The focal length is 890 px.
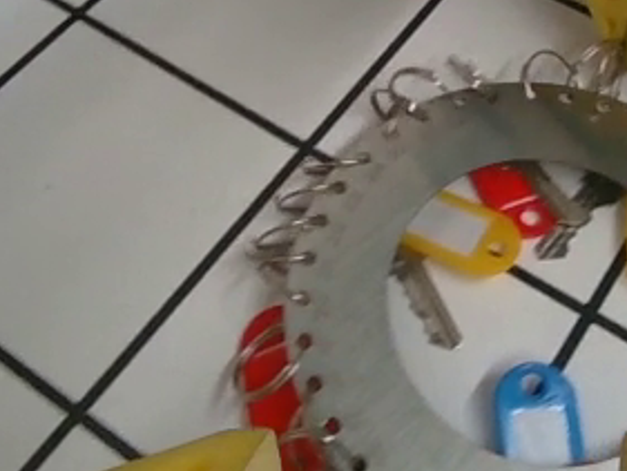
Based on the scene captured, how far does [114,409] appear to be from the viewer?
0.813ft

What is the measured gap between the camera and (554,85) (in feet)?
0.89

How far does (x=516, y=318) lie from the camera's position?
9.69 inches

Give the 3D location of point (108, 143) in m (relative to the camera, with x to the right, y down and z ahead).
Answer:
(-0.064, -0.029, 0.288)

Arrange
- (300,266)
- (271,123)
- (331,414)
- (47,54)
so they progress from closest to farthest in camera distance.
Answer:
(331,414)
(300,266)
(271,123)
(47,54)

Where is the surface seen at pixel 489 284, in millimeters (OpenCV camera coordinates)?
(51, 14, 252)

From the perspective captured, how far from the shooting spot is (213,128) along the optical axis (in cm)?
28.6

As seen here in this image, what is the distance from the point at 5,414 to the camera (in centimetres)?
25.1

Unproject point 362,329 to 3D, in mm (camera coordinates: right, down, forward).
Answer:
(14, 25, 245)

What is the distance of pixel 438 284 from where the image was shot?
253 millimetres

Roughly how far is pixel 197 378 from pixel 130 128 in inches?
3.44

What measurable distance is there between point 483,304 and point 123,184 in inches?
4.54

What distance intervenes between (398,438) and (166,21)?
165 mm

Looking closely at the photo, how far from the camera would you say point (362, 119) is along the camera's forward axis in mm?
282

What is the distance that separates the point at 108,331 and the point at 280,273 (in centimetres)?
4.9

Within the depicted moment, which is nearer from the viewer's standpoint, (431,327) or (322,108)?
(431,327)

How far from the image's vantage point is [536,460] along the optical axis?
226 millimetres

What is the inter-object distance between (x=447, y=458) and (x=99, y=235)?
12.1cm

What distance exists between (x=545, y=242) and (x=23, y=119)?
0.557 feet

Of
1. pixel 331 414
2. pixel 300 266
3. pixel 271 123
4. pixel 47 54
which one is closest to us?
pixel 331 414

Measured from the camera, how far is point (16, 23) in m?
0.32

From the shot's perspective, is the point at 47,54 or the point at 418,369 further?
the point at 47,54
